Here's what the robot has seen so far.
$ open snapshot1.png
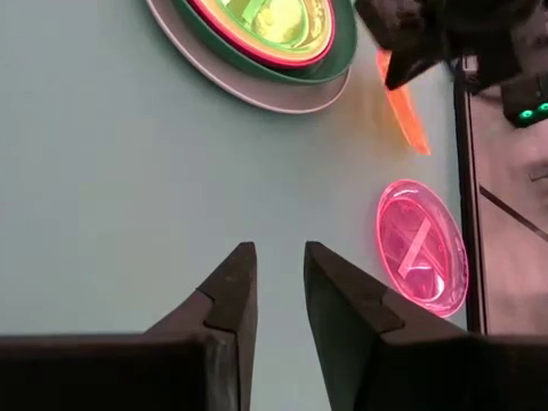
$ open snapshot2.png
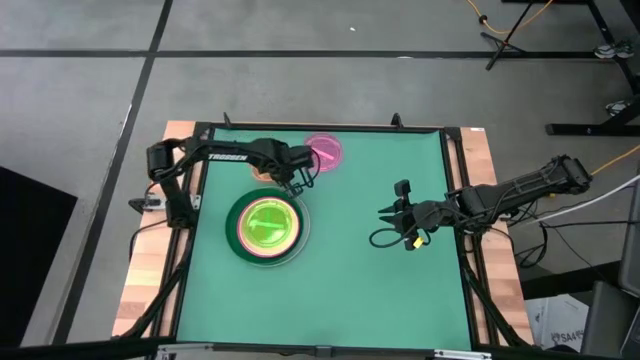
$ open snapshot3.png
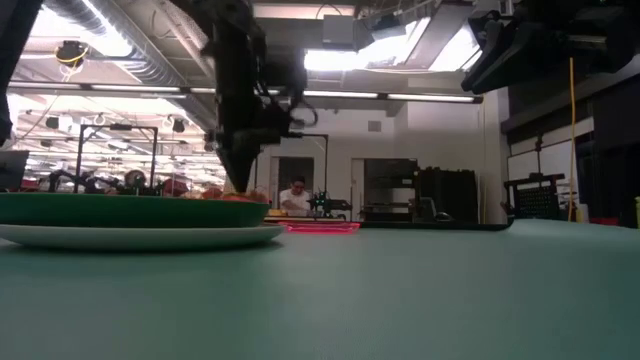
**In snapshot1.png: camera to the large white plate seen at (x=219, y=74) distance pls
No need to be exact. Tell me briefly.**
Looks like 13 in.

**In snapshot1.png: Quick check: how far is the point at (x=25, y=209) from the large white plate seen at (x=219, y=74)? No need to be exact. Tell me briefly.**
About 8 in, straight-line.

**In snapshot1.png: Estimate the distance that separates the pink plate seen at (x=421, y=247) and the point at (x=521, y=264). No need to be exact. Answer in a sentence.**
The distance is about 99 in.

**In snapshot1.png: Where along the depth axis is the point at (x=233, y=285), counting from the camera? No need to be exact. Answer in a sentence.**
The camera is 3 in from the point at (x=233, y=285).

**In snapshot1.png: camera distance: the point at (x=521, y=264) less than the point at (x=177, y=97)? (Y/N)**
N

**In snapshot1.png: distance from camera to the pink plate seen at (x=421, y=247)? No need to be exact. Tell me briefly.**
About 17 in from the camera.

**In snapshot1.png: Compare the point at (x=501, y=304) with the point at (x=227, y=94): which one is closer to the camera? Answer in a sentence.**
The point at (x=227, y=94) is nearer.

